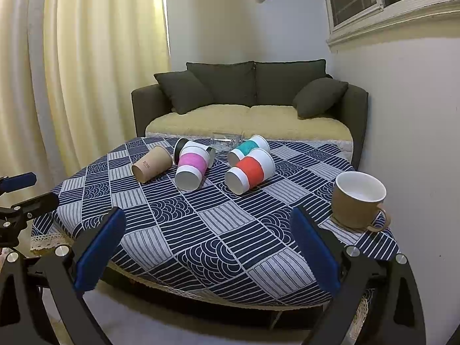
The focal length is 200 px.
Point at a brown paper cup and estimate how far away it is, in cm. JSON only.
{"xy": [152, 164], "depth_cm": 46.4}
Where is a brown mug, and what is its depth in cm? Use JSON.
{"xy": [358, 199], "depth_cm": 22.8}
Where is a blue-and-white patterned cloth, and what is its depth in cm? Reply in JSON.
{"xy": [208, 231], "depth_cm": 30.6}
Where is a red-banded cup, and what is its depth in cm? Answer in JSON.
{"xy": [249, 170], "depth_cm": 38.5}
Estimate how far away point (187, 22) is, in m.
1.492
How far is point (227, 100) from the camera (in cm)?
143.5
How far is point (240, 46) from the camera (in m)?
1.441
